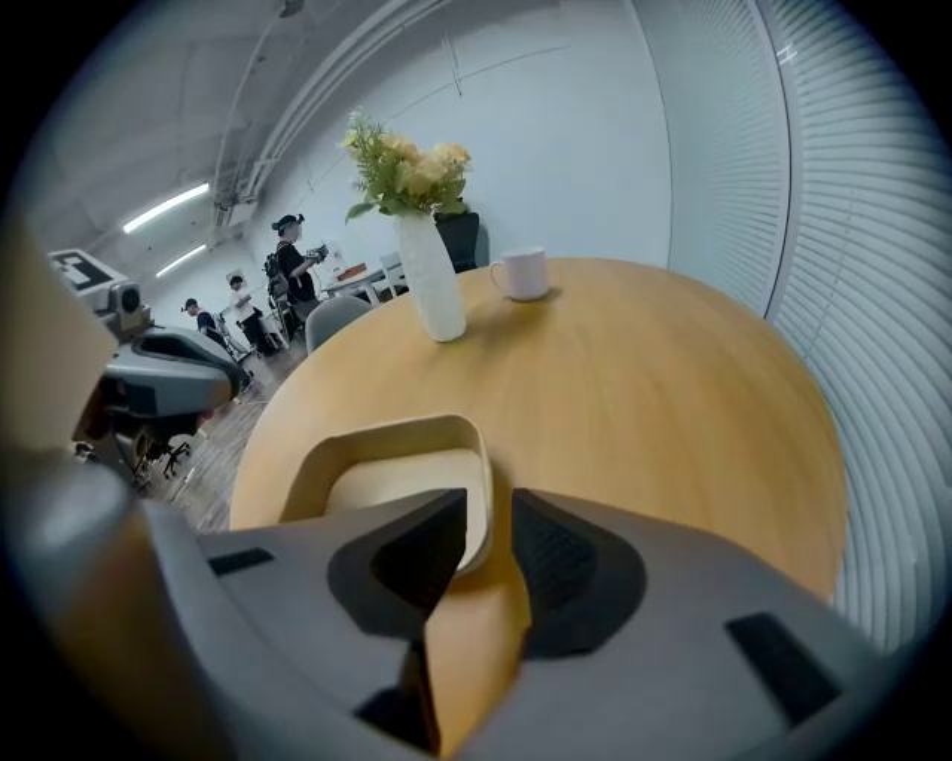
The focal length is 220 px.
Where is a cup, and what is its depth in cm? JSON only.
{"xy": [521, 274], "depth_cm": 39.7}
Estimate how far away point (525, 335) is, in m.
0.338
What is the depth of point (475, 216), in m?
1.606
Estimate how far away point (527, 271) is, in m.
0.391
